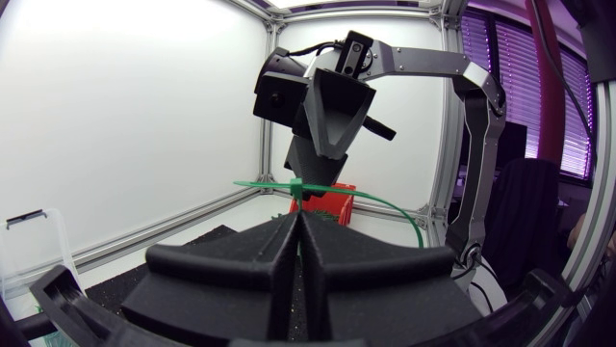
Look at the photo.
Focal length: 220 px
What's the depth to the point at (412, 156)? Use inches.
Roughly 27.8 in.
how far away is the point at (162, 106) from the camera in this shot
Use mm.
Roughly 504 mm.
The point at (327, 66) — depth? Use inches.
Roughly 9.3 in.
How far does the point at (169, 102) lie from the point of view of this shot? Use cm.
Roughly 52.6 cm.
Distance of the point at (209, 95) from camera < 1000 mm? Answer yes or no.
Yes.
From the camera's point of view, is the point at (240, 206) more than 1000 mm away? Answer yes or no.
No.
